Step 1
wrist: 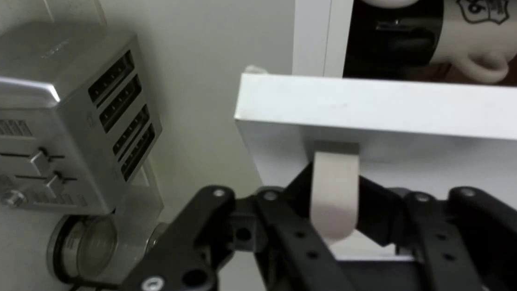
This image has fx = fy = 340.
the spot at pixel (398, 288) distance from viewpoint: 8.4 centimeters
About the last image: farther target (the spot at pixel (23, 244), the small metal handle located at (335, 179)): the spot at pixel (23, 244)
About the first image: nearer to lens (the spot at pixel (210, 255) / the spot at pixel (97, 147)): the spot at pixel (210, 255)
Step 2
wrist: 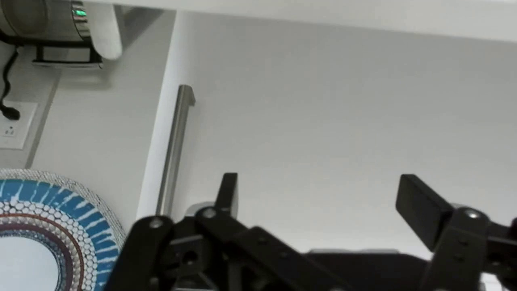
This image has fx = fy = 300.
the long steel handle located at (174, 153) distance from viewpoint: 70.5 centimeters
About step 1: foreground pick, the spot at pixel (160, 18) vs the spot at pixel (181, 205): the spot at pixel (160, 18)
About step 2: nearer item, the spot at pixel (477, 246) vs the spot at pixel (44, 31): the spot at pixel (477, 246)
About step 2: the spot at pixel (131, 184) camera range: 68.3 centimeters
